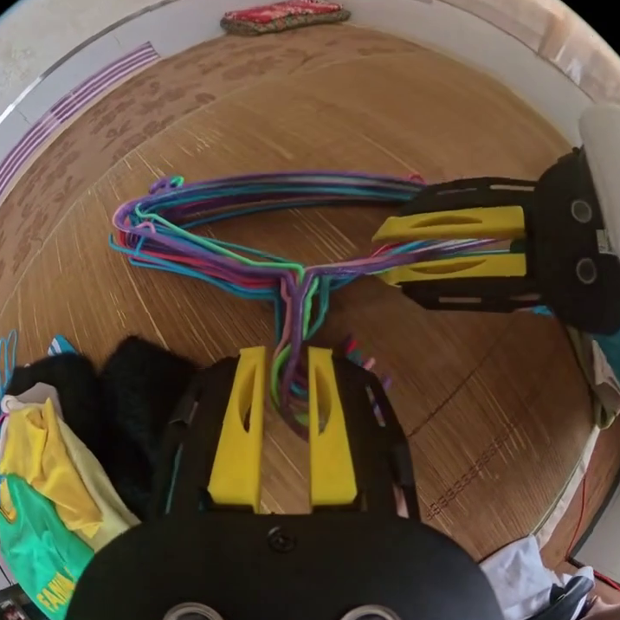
Q1. Which is farther from the spot the photo was taken from, the point at (424, 165) or the point at (445, 384)?
A1. point at (424, 165)

Q2. what is distance between the point at (424, 165) and the point at (385, 377)
Measure in mm. Digits only.
A2. 419

Q3. Say which is nearer to the lens: the point at (176, 161) or the point at (309, 247).
A3. point at (309, 247)

